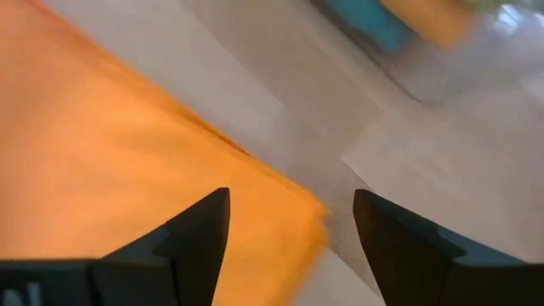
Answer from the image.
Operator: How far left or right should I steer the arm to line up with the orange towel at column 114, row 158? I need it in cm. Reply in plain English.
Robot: The horizontal offset in the image from the tool tip to the orange towel at column 114, row 158 is 11 centimeters left.
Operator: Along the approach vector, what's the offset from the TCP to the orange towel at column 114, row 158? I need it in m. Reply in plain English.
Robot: Moving straight along its axis, the tool tip reaches the level of the orange towel at column 114, row 158 after 0.06 meters.
